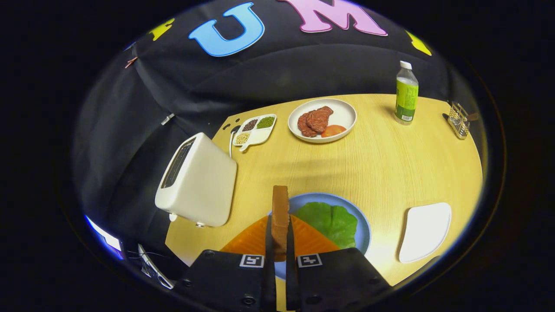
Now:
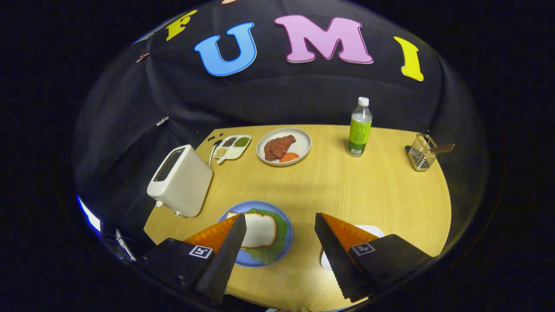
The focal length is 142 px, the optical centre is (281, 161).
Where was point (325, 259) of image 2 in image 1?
[404, 253]
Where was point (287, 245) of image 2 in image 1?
[366, 247]
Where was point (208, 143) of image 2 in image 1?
[224, 132]
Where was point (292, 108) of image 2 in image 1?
[317, 79]
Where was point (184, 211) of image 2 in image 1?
[209, 220]
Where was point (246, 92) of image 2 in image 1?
[259, 68]
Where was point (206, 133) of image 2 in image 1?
[220, 123]
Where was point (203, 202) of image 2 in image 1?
[231, 203]
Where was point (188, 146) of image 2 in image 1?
[200, 135]
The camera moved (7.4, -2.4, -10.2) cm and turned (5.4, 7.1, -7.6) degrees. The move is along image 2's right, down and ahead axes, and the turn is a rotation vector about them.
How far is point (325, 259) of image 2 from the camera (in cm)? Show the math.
In image 1: (404, 253)
Lens distortion: too large to triangulate
Estimated depth ≈ 21.3 cm
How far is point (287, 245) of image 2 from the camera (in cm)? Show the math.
In image 1: (366, 247)
Lens distortion: too large to triangulate
Estimated depth ≈ 24.5 cm
